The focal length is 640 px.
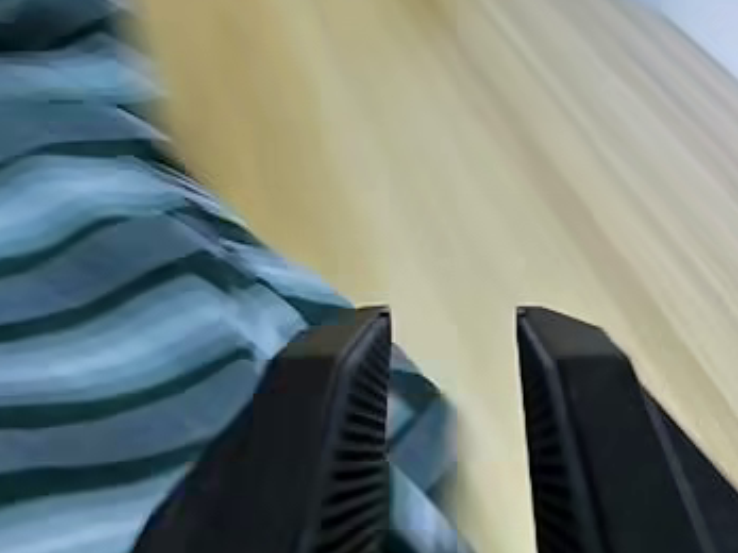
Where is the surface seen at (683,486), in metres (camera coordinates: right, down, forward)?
(0.030, 0.020, 0.059)

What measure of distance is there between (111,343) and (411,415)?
7.6 centimetres

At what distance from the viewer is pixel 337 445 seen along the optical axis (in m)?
0.07

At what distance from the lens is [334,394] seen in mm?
72

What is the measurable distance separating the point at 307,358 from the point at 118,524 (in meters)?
0.07

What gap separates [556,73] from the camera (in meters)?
0.48

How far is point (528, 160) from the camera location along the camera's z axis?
13.61 inches

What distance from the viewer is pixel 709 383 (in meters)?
0.26

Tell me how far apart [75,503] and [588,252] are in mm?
237

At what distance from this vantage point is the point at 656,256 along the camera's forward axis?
32.5 cm

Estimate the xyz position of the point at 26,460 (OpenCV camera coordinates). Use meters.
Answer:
(-0.064, 0.035, 0.133)

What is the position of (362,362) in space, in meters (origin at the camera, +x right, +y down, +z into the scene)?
(-0.001, 0.011, 0.081)

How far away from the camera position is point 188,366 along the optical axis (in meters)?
0.16

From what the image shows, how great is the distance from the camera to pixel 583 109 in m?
0.45

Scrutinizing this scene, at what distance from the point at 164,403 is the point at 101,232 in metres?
0.05

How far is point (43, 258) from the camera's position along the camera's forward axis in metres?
0.16
